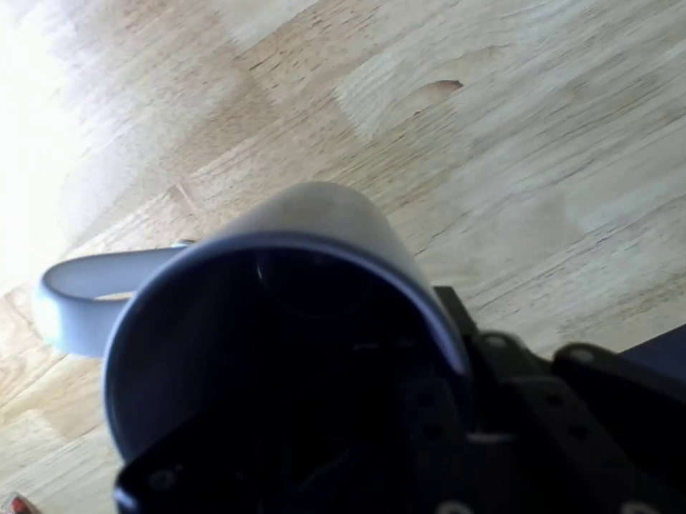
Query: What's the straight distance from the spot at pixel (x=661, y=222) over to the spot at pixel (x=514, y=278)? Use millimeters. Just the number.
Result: 120
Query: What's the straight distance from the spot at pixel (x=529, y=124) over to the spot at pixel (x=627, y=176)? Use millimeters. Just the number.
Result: 90
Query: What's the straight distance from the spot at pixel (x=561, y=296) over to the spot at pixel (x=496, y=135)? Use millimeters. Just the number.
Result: 153
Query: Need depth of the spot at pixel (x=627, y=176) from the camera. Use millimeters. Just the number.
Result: 409
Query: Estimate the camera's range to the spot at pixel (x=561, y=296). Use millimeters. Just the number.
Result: 449
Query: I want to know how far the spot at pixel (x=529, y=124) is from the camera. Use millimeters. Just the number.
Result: 394
